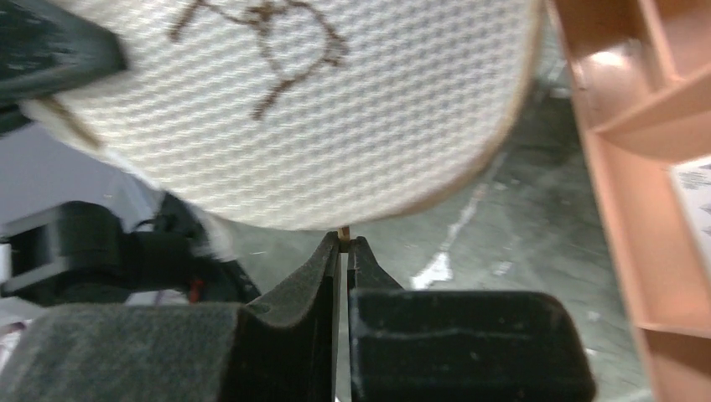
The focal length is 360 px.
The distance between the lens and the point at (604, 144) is 0.153 metres.
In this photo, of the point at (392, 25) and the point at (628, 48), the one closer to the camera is the point at (392, 25).
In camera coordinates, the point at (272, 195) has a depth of 0.125 metres.
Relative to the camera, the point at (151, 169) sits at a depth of 0.126 metres.
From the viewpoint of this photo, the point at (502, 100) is 0.113 metres away.
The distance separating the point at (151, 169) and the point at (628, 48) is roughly 0.214 metres.
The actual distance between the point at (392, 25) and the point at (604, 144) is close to 0.107 metres.
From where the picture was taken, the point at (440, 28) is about 0.109 metres away.
